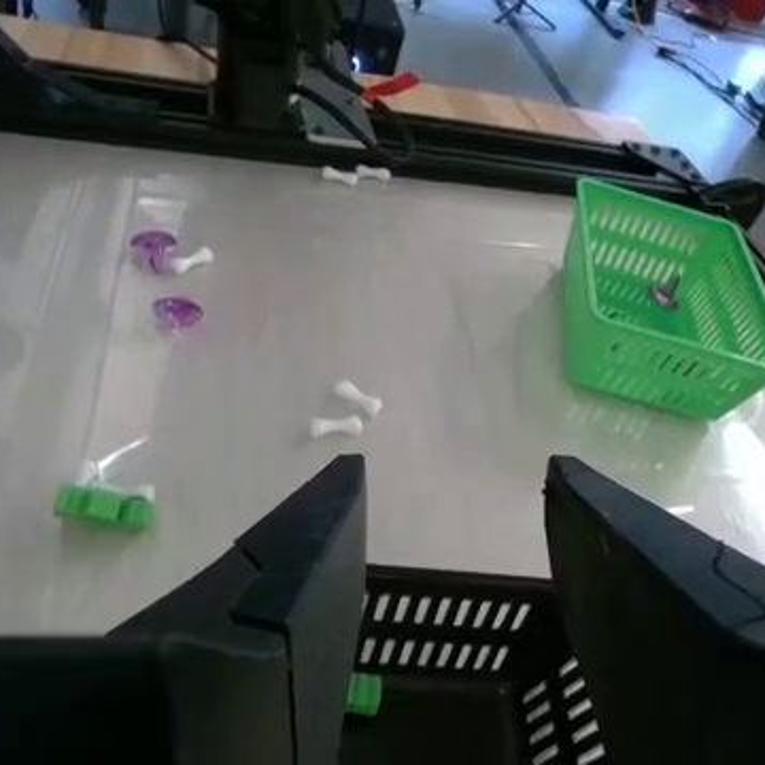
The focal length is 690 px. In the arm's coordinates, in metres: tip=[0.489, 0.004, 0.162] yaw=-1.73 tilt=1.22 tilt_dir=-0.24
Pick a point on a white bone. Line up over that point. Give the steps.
White bone: at (347, 389)
Where the gripper would land: below the image
Gap right in the image ~ -0.009 m
Gap up in the image ~ 0.182 m
Image right, in the arm's axes = (cos(yaw), sin(yaw)) = (cos(-1.73), sin(-1.73)) = (-0.159, -0.987)
Image up, in the arm's axes = (-sin(yaw), cos(yaw)) = (0.987, -0.159)
Move = gap right * image right + gap up * image up = -0.009 * (-0.159, -0.987) + 0.182 * (0.987, -0.159) = (0.181, -0.020) m
Target = tip + move = (0.489, 0.004) + (0.181, -0.020) = (0.670, -0.016) m
Distance to move = sqrt(0.181**2 + (-0.020)**2) = 0.182 m
Lined up before the move (within 0.02 m)? 0.182 >= 0.02, so no
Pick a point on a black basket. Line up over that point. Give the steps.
Black basket: at (464, 647)
Where the gripper would land: below the image
Gap right in the image ~ 0.040 m
Gap up in the image ~ 0.050 m
Image right, in the arm's axes = (cos(yaw), sin(yaw)) = (cos(-1.73), sin(-1.73)) = (-0.159, -0.987)
Image up, in the arm's axes = (-sin(yaw), cos(yaw)) = (0.987, -0.159)
Move = gap right * image right + gap up * image up = 0.040 * (-0.159, -0.987) + 0.050 * (0.987, -0.159) = (0.043, -0.047) m
Target = tip + move = (0.489, 0.004) + (0.043, -0.047) = (0.532, -0.043) m
Distance to move = sqrt(0.043**2 + (-0.047)**2) = 0.064 m
Lined up before the move (within 0.02 m)? 0.064 >= 0.02, so no
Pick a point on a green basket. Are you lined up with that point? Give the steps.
Green basket: at (687, 358)
Where the gripper would land: below the image
Gap right in the image ~ 0.159 m
Gap up in the image ~ 0.203 m
Image right, in the arm's axes = (cos(yaw), sin(yaw)) = (cos(-1.73), sin(-1.73)) = (-0.159, -0.987)
Image up, in the arm's axes = (-sin(yaw), cos(yaw)) = (0.987, -0.159)
Move = gap right * image right + gap up * image up = 0.159 * (-0.159, -0.987) + 0.203 * (0.987, -0.159) = (0.175, -0.189) m
Target = tip + move = (0.489, 0.004) + (0.175, -0.189) = (0.664, -0.185) m
Distance to move = sqrt(0.175**2 + (-0.189)**2) = 0.258 m
Lined up (within 0.02 m)? 0.258 >= 0.02, so no
